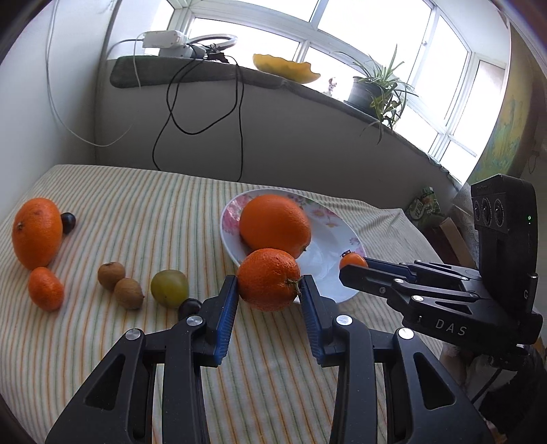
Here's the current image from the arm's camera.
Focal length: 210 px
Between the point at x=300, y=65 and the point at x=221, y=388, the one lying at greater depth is the point at x=300, y=65.
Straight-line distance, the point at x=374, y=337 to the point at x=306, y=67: 54.7 centimetres.
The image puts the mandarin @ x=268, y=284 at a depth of 10.4 centimetres.
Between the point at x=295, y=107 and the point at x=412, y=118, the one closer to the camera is the point at x=295, y=107.
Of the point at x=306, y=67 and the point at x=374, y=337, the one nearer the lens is the point at x=374, y=337.
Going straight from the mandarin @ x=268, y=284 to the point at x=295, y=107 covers 48.5 centimetres.
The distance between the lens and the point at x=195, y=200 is 26.8 centimetres.
